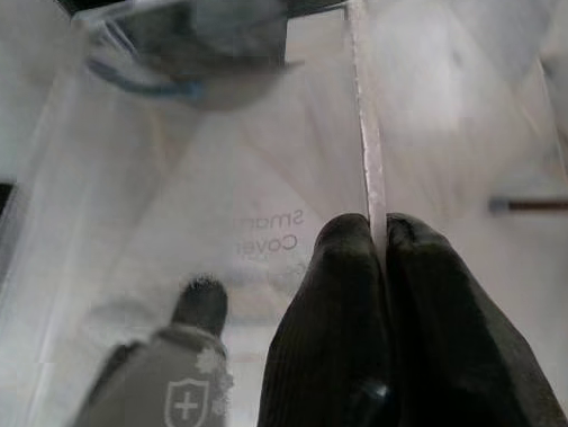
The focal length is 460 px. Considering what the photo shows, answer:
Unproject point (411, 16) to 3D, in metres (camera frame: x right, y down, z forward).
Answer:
(0.195, -0.303, 0.685)

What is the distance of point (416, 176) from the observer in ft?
2.300

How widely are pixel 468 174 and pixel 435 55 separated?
192 mm

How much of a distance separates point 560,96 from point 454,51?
8.27 inches

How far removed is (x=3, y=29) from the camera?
619mm

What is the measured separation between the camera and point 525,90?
72.5 centimetres

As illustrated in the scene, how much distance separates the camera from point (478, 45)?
70.3 cm

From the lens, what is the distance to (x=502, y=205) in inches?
28.80

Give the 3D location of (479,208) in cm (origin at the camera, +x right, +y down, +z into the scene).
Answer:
(31.5, -0.7, 72.4)

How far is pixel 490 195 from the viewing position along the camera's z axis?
0.726 m

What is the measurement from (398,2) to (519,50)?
21.8 centimetres

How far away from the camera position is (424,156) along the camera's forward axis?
27.59 inches

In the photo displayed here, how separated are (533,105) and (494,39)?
12.7cm

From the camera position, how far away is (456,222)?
71.8 cm

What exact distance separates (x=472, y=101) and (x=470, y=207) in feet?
0.552

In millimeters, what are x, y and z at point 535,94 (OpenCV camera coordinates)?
(416, -197, 730)

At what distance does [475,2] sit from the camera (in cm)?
69.8

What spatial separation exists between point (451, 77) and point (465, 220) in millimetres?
227
